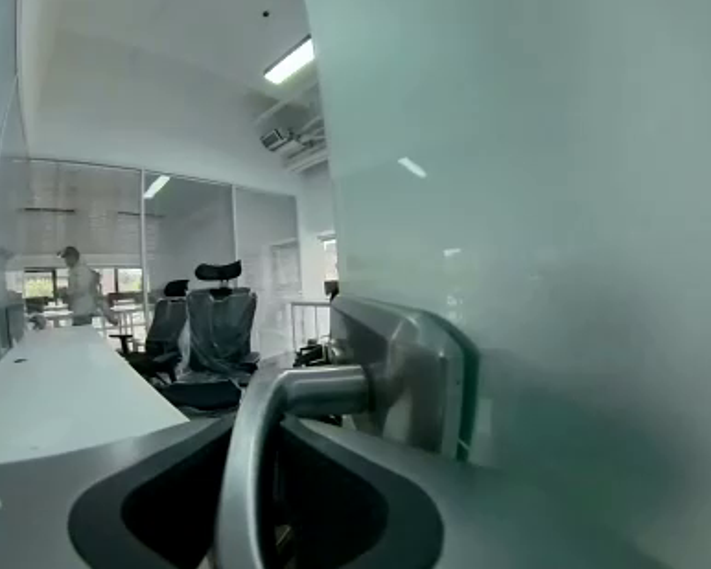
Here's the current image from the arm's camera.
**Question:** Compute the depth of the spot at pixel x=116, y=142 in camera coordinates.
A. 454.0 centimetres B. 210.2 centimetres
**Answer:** B.

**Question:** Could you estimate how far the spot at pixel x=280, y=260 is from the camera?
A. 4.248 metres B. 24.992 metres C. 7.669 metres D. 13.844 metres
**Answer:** A.

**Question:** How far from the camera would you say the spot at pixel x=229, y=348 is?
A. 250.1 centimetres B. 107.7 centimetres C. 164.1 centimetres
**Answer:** C.

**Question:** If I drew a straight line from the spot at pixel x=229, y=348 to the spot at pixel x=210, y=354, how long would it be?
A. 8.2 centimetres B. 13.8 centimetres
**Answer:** B.

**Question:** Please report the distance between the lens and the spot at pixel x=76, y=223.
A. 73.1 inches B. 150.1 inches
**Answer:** A.

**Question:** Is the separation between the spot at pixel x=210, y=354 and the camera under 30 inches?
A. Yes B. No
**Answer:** B.

